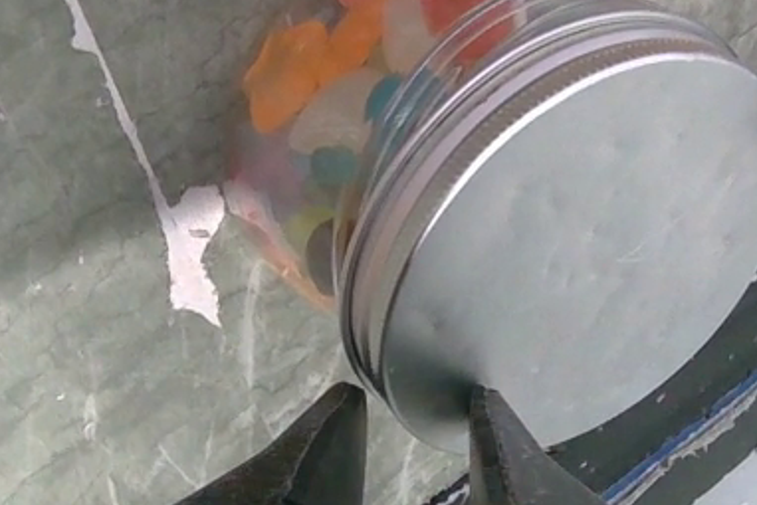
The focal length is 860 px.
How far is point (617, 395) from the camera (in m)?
0.17
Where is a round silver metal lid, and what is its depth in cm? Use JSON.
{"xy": [571, 224], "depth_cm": 13.1}
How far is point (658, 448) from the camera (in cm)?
34.8
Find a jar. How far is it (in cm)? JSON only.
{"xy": [512, 141], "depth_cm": 11.6}
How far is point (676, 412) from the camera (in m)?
0.34
